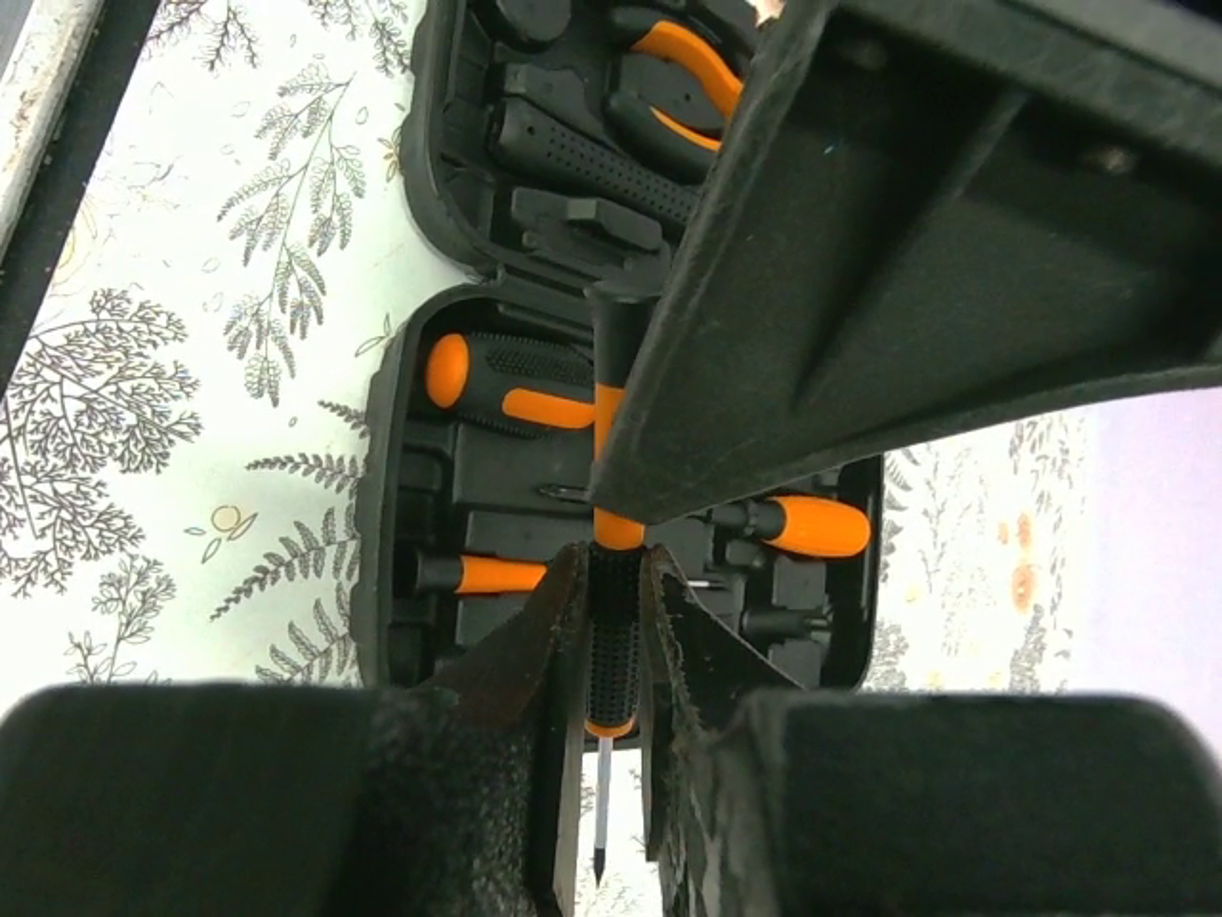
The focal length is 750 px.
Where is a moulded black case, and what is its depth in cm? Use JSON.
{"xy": [451, 486], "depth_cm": 24.0}
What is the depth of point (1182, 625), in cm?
57.6
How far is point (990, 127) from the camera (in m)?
0.078
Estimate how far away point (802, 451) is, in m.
0.113
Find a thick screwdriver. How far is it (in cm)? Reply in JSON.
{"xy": [524, 386], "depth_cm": 23.1}
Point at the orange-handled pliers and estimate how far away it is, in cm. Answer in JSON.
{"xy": [663, 142], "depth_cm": 28.7}
